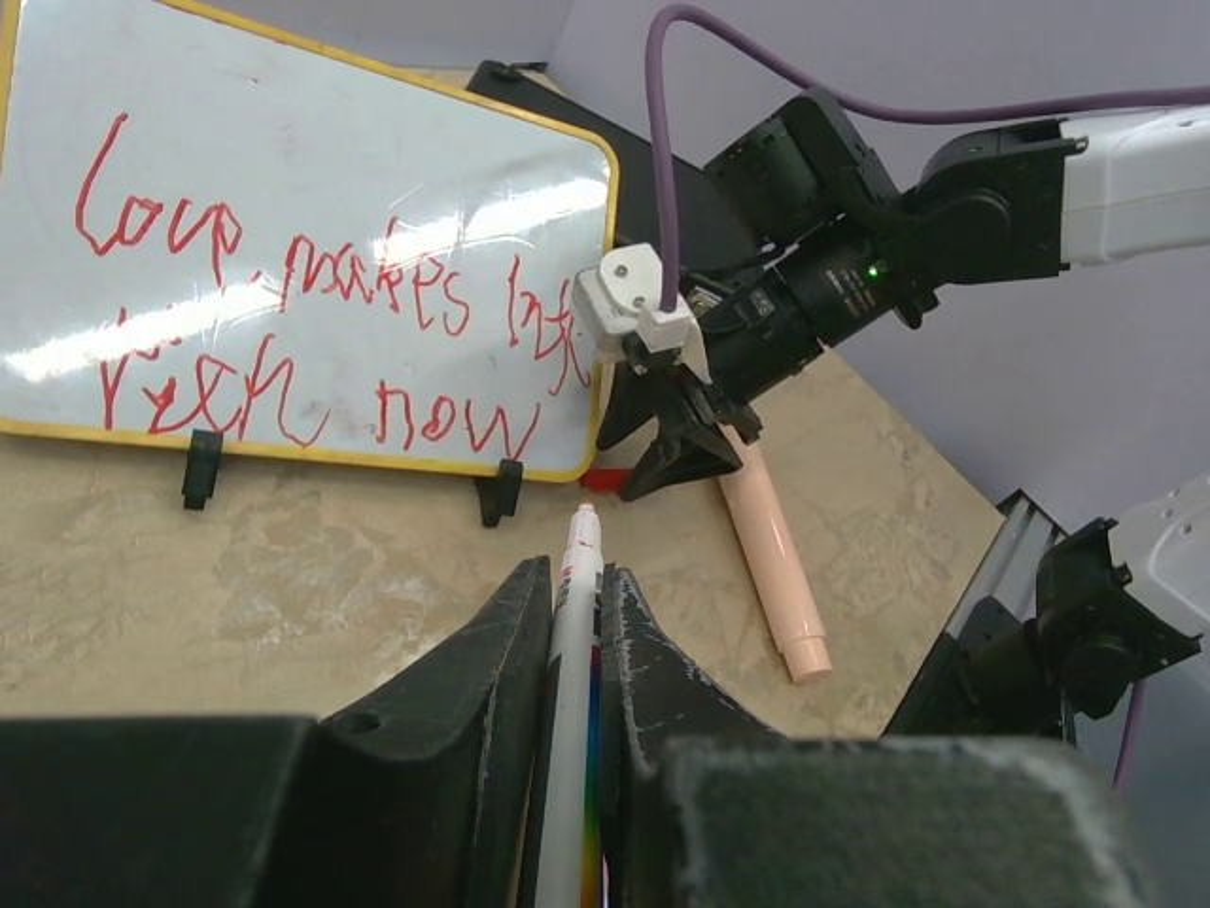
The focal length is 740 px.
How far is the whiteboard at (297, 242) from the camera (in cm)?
37.7
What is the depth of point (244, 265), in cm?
35.6
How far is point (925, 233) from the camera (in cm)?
34.6
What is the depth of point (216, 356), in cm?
35.0
